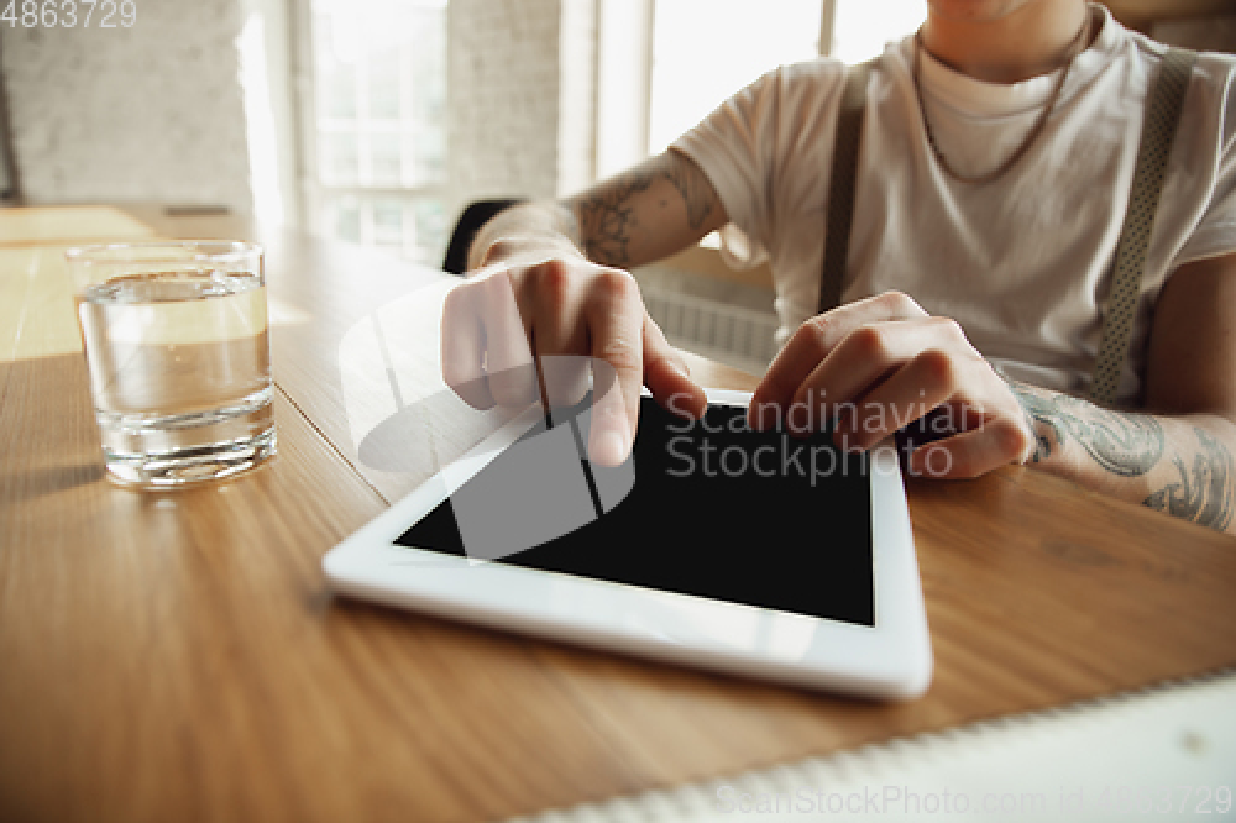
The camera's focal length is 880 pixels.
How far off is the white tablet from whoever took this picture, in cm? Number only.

27.8

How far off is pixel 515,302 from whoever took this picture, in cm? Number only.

41.8

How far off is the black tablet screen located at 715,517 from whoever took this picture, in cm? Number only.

30.1

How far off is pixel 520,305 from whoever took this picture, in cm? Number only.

42.2

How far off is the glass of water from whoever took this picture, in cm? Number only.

31.8

